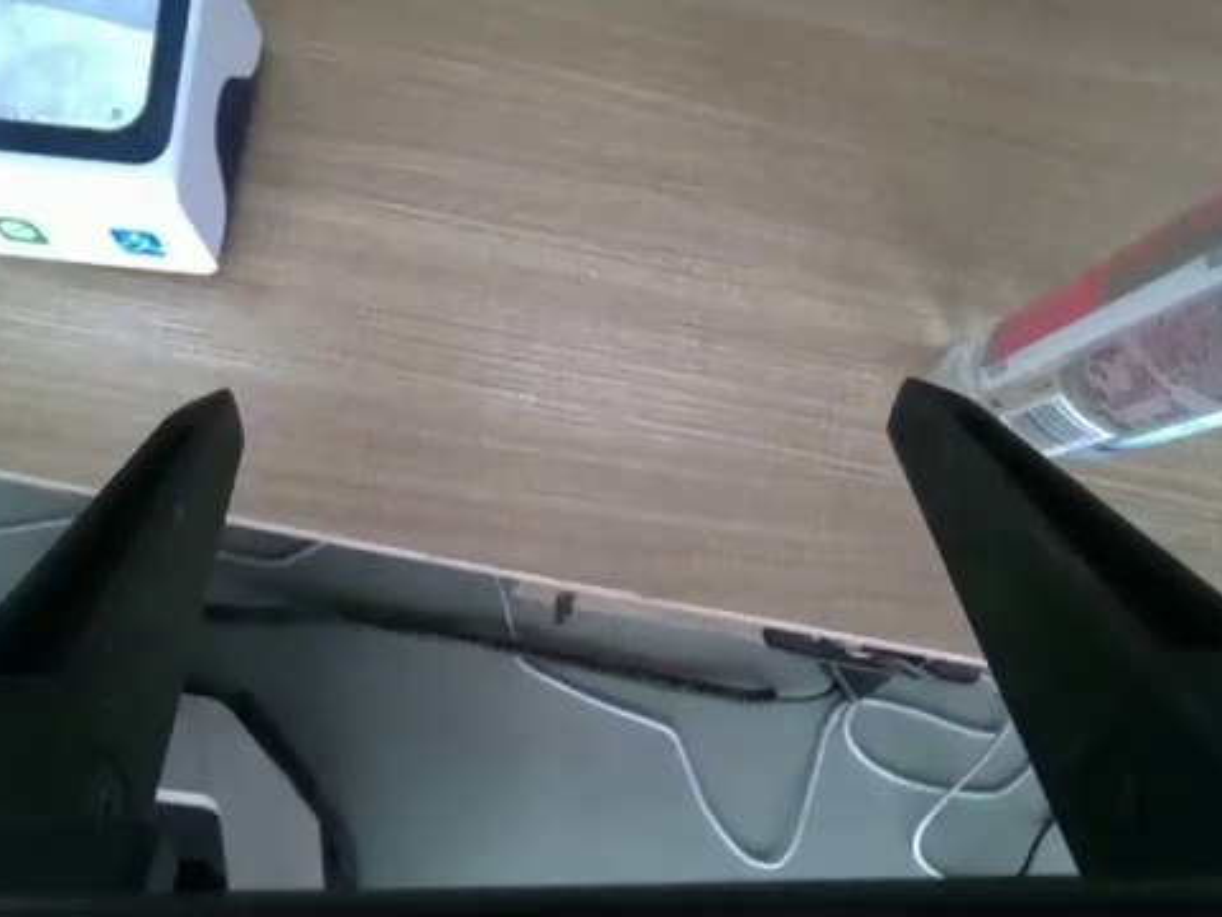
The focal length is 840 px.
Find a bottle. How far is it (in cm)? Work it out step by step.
Pixel: (1157, 352)
Opposite edges: (1117, 252), (1217, 427)
Apparent size = sqrt((1217 - 1117)**2 + (427 - 252)**2) = 202 px
True size ~ 5.6 cm
Distance = focal length * true size / apparent size = 840 * 5.6 / 202 = 23.3 cm
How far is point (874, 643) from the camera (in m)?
0.31
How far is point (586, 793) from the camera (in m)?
0.98
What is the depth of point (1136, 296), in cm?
23.0
